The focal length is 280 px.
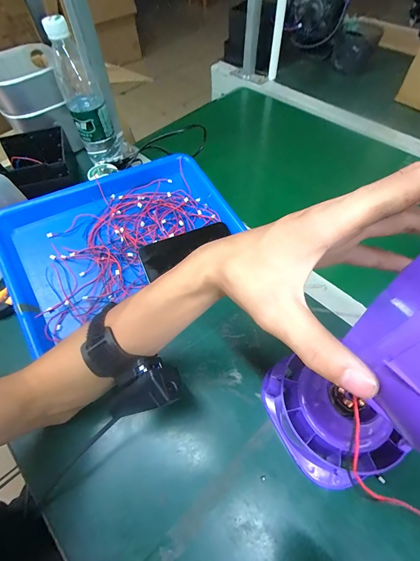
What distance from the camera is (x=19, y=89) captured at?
49.2 cm

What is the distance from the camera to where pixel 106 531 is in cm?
27.7

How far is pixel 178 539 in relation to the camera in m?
0.269

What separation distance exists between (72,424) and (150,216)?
305 millimetres

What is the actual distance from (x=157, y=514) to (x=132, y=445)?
0.068 meters

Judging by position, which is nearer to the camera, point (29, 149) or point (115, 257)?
point (115, 257)

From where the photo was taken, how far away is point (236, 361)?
1.177 ft

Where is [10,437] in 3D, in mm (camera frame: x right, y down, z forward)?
(-183, 143, 257)

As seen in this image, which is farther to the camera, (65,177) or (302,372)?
(65,177)

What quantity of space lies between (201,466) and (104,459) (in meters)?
0.107

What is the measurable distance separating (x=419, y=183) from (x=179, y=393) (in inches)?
12.08

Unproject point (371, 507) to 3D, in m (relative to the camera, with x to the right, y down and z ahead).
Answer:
(0.161, 0.226, 0.279)

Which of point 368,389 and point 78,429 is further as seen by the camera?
point 78,429

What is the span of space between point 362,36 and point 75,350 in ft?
3.265

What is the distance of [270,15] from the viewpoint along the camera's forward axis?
2.201ft

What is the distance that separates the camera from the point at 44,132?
1.738 feet

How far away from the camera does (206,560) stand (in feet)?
0.858

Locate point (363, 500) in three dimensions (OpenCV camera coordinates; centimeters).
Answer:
(15.4, 22.1, 28.2)

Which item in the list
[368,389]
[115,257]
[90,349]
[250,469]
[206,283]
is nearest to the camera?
[368,389]

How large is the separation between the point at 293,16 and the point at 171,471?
3.427 feet

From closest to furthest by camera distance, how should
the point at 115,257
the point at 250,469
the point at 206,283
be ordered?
the point at 206,283
the point at 250,469
the point at 115,257

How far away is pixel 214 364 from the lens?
14.02 inches

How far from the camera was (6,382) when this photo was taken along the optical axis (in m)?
0.250
